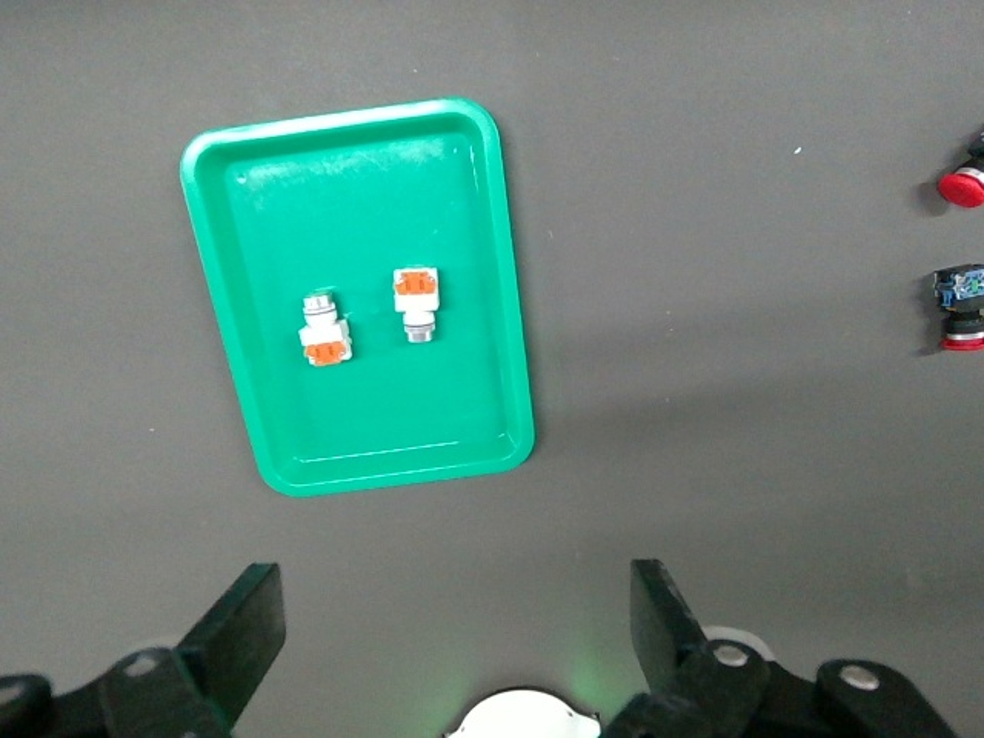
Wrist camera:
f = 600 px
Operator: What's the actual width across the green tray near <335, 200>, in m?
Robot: ~0.263 m.
